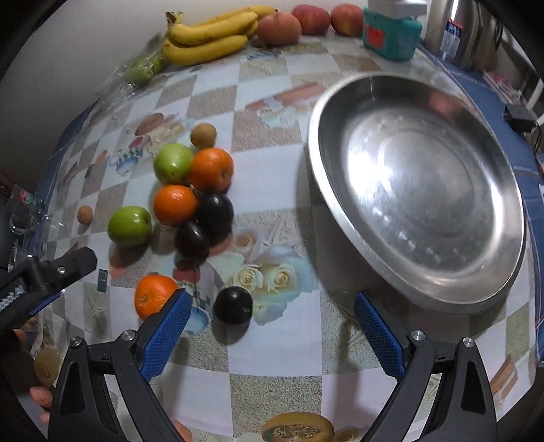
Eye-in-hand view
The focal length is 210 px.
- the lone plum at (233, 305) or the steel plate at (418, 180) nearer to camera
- The lone plum
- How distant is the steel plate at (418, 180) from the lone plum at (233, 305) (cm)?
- 18 centimeters
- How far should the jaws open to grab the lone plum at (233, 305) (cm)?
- 3 centimeters
